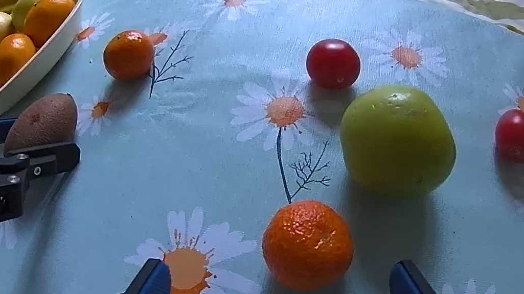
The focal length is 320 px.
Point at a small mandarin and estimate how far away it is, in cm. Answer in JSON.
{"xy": [308, 244], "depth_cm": 11.2}
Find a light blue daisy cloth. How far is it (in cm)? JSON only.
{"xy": [226, 149], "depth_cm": 16.8}
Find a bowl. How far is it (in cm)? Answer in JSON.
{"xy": [37, 57], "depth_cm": 18.2}
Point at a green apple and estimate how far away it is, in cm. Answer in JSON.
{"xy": [397, 139], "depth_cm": 11.3}
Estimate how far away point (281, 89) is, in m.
0.184
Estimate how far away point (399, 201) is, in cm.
14.8
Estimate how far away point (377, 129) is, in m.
0.116
